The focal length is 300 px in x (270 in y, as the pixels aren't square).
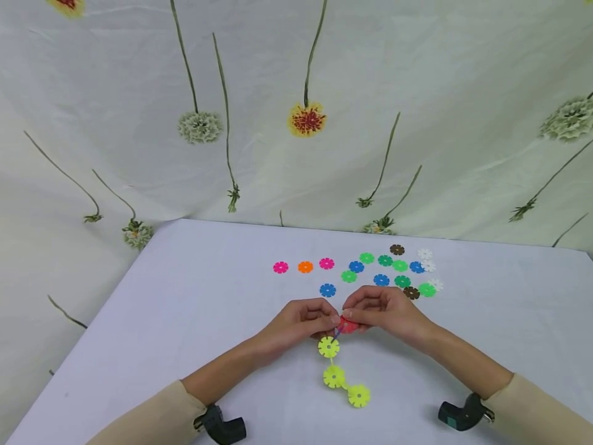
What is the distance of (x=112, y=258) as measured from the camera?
0.651m

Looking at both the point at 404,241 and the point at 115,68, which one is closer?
the point at 115,68

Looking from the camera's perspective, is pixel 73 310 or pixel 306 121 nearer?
pixel 306 121

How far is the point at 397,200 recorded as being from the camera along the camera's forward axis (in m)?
0.600

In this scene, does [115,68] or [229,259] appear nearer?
[115,68]

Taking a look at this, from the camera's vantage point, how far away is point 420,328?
0.419 meters

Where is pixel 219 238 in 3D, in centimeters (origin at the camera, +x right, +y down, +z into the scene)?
(-18.5, 4.3, 73.1)

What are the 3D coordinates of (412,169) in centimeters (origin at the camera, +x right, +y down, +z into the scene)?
(20.7, -10.5, 51.9)

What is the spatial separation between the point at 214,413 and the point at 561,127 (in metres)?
0.697

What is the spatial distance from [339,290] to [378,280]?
0.089 meters

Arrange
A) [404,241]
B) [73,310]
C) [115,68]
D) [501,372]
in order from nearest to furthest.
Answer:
[501,372], [115,68], [73,310], [404,241]

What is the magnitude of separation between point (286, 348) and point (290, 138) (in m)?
0.386

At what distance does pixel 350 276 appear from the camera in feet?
2.064

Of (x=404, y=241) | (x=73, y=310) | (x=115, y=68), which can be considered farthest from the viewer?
(x=404, y=241)

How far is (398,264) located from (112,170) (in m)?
0.613

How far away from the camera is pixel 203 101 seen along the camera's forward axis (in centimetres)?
49.6

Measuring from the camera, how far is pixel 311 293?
0.604m

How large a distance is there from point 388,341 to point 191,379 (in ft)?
1.002

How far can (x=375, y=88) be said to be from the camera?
0.430 metres

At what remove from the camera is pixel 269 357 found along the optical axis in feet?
1.408

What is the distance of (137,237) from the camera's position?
740 millimetres

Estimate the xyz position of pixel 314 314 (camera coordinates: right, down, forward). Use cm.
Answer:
(3.0, 16.9, 49.2)

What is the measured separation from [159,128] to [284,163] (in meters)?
0.228
